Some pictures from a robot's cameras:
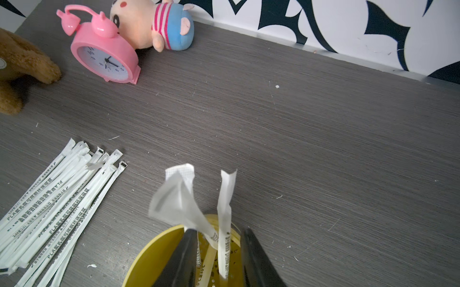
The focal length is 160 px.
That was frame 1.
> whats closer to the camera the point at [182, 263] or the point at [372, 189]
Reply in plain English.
The point at [182, 263] and the point at [372, 189] differ in depth, and the closer of them is the point at [182, 263].
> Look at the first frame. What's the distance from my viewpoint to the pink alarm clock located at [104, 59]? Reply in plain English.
The camera sees the pink alarm clock located at [104, 59] at a depth of 31.1 cm.
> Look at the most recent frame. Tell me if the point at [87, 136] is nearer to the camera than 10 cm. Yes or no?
No
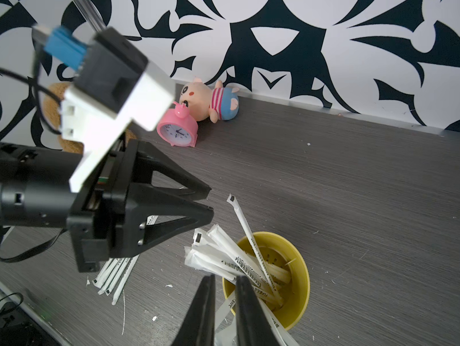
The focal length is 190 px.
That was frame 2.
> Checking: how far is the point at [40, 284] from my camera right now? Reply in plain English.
Seen from the camera, the point at [40, 284] lies at a depth of 47.2 cm.
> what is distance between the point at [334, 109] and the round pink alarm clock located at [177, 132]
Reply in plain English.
The distance of the point at [334, 109] from the round pink alarm clock located at [177, 132] is about 43.7 cm.
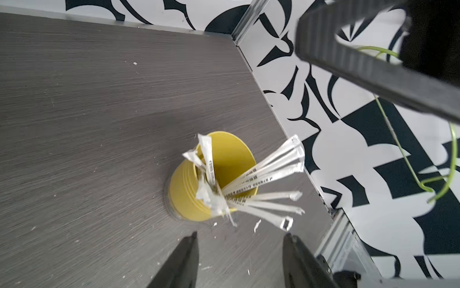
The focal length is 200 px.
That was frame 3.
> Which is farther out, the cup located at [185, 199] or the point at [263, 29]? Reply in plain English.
From the camera's viewpoint, the farther of the cup located at [185, 199] and the point at [263, 29] is the point at [263, 29].
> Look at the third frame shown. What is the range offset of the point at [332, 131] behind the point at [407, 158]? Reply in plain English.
The extra depth of the point at [332, 131] over the point at [407, 158] is 12.3 cm.
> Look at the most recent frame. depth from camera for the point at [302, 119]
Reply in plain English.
The point at [302, 119] sits 70.5 cm from the camera.
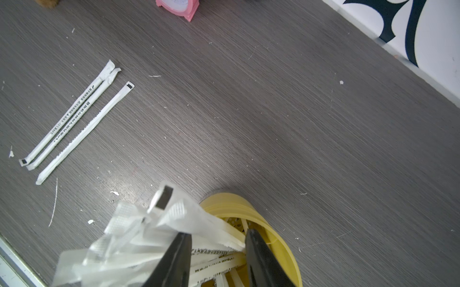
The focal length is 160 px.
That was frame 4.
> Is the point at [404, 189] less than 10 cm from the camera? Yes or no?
No
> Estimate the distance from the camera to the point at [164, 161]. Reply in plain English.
Relative to the camera, the point at [164, 161] sits at a depth of 29.0 cm.
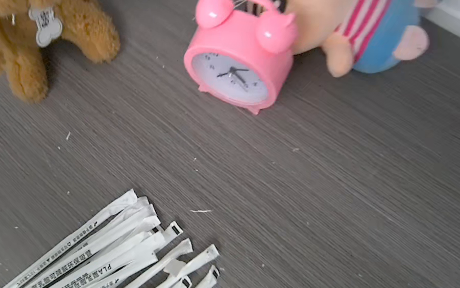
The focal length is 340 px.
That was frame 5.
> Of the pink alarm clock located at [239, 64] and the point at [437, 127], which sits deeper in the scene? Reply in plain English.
Of the two, the pink alarm clock located at [239, 64] and the point at [437, 127], the farther is the point at [437, 127].
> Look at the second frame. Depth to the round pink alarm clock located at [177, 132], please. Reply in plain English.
In camera coordinates, the round pink alarm clock located at [177, 132] has a depth of 51.6 cm.
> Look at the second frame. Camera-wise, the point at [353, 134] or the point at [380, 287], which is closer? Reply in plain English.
In the depth comparison of the point at [353, 134] and the point at [380, 287], the closer one is the point at [380, 287].
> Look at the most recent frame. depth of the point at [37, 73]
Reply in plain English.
The point at [37, 73] sits 38.9 cm from the camera.
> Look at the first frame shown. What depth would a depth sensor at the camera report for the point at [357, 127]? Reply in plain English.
The z-distance from the camera to the point at [357, 127] is 31.0 cm.
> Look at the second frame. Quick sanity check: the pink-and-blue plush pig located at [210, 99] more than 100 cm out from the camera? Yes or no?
No
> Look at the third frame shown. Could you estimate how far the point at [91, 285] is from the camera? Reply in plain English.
The point at [91, 285] has a depth from the camera of 28.8 cm.
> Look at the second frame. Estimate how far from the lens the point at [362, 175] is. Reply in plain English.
From the look of it, the point at [362, 175] is 44.6 cm from the camera.
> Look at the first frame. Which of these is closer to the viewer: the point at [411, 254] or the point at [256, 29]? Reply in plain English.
The point at [411, 254] and the point at [256, 29] differ in depth, and the closer of them is the point at [411, 254].
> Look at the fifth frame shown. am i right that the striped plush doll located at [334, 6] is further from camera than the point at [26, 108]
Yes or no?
No
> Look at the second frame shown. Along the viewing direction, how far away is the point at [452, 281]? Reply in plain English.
The z-distance from the camera to the point at [452, 281] is 34.2 cm.
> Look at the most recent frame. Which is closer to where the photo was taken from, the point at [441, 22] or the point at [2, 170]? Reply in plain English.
For the point at [441, 22] versus the point at [2, 170], closer to the camera is the point at [2, 170].
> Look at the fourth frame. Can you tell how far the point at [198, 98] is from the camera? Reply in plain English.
The distance between the lens and the point at [198, 98] is 30.1 cm.
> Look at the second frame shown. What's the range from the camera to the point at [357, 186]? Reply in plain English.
The photo places the point at [357, 186] at a depth of 43.8 cm.
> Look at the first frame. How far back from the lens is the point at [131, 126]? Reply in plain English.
From the lens, the point at [131, 126] is about 33.7 cm away.
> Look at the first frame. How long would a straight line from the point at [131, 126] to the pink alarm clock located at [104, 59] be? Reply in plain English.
The 3D distance between the point at [131, 126] and the pink alarm clock located at [104, 59] comes to 12.7 cm.
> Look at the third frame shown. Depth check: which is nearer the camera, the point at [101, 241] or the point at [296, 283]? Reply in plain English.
Between the point at [101, 241] and the point at [296, 283], the one more in the foreground is the point at [296, 283].
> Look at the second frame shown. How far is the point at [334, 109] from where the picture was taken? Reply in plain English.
The camera is separated from the point at [334, 109] by 53.6 cm.
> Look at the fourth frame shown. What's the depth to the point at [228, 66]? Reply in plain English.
The point at [228, 66] has a depth from the camera of 30.6 cm.
